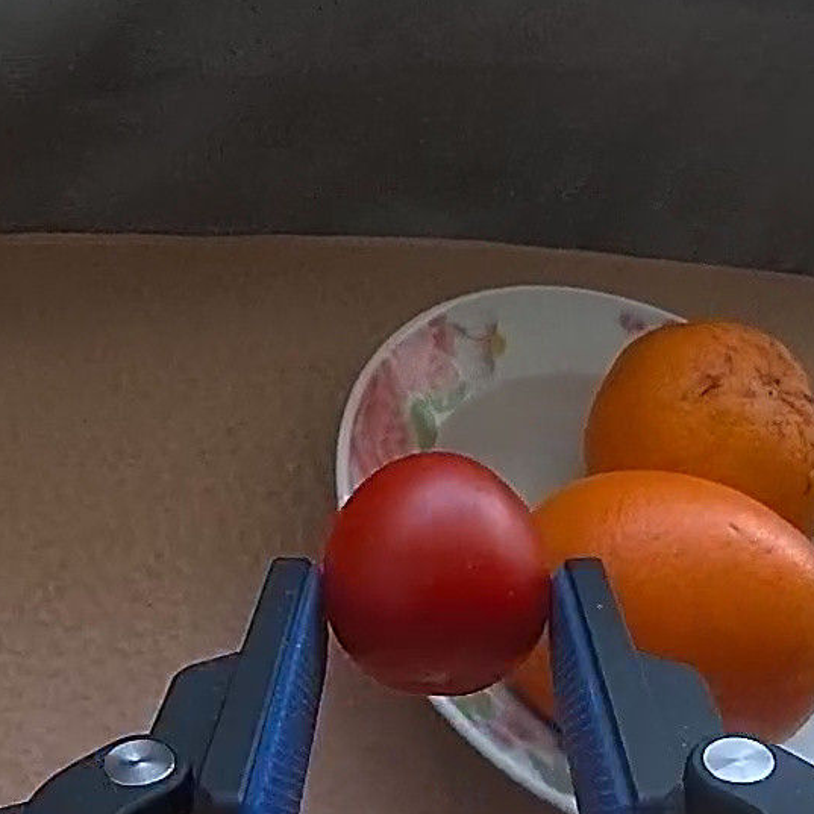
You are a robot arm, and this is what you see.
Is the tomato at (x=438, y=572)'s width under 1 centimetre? no
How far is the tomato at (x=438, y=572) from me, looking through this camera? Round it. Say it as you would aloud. eleven centimetres
